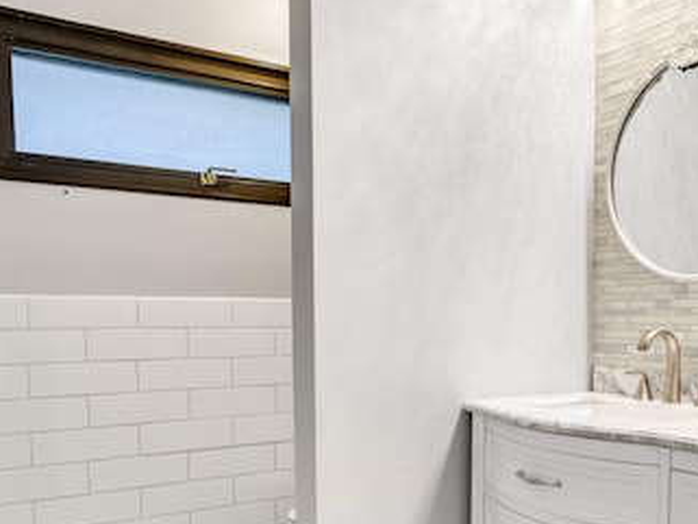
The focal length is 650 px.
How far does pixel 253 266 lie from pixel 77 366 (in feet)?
2.22

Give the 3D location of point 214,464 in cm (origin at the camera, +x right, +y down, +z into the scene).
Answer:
(-46, 73, 244)

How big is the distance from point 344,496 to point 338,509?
3cm

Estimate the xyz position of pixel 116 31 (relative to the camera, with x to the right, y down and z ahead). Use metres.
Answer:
(-0.77, -0.79, 2.44)

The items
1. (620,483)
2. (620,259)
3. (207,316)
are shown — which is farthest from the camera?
(207,316)

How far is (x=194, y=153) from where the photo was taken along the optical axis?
8.56 feet

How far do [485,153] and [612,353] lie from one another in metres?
0.76

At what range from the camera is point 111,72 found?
251 centimetres

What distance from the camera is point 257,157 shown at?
2716 mm

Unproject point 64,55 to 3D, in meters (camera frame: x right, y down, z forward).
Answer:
(-0.92, -0.68, 2.40)

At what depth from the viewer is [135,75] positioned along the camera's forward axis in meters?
2.54

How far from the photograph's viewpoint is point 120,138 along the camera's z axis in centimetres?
250

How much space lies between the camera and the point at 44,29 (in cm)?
236

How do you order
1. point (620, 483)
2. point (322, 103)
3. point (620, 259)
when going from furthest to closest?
point (620, 259), point (322, 103), point (620, 483)

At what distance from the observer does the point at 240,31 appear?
104 inches

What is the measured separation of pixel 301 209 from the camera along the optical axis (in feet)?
5.56

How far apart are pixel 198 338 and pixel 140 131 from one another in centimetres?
77

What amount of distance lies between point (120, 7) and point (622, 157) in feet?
5.85

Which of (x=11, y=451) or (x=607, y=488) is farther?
(x=11, y=451)

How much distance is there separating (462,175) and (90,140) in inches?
53.1

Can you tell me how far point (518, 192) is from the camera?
75.4 inches

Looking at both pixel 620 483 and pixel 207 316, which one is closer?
pixel 620 483

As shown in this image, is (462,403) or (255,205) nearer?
(462,403)
